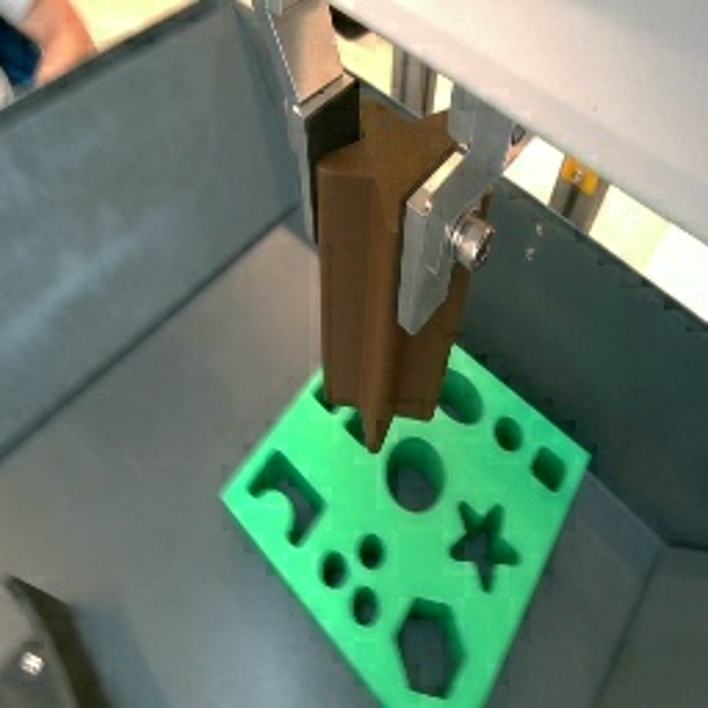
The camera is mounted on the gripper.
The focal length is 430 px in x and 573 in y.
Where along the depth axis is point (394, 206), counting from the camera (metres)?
roughly 0.122 m

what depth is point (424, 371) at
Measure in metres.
roughly 0.174 m

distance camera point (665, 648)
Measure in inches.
roughly 13.4 in

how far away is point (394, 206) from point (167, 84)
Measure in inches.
roughly 19.9 in

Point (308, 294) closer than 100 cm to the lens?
yes

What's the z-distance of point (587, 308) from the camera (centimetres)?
roughly 37.3 cm

